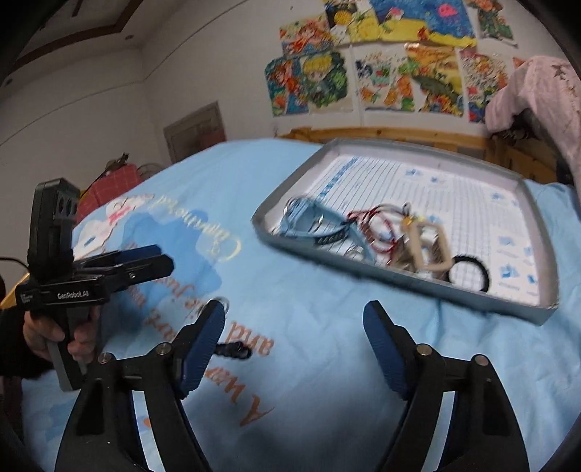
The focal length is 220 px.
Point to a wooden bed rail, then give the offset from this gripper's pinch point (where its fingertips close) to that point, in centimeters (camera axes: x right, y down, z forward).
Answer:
(399, 133), offset (51.0, -57.1, 74.8)

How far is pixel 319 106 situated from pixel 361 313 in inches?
47.18

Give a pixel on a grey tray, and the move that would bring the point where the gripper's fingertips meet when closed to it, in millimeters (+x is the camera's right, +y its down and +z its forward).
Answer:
(399, 280), offset (90, -7, 44)

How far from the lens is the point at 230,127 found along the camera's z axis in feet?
4.68

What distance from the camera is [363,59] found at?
0.77 metres

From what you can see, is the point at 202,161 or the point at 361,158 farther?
the point at 202,161

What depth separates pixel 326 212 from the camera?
0.799ft

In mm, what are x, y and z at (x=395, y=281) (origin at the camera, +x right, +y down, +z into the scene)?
(90, 32, 179)

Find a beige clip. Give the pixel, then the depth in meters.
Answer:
[429, 247], 0.196 meters

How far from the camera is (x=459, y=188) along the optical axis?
0.834 feet

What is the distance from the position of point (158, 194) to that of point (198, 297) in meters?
0.25

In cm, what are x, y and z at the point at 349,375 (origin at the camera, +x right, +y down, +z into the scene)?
(3.8, 8.5, 12.5)

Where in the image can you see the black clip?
(232, 350)

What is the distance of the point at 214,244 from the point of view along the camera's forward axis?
27.3 centimetres

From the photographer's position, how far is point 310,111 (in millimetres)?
1084

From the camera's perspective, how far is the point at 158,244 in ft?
0.87

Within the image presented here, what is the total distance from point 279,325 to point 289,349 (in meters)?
0.03

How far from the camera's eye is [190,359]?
0.07 meters

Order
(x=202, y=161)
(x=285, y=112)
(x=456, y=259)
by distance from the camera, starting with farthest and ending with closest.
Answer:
(x=285, y=112) → (x=202, y=161) → (x=456, y=259)

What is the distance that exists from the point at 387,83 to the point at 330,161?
2.796ft

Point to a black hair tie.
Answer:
(468,272)

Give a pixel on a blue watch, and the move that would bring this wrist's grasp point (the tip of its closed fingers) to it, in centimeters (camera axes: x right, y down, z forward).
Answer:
(309, 220), offset (1.7, -6.4, 11.5)

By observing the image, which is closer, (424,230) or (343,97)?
(424,230)
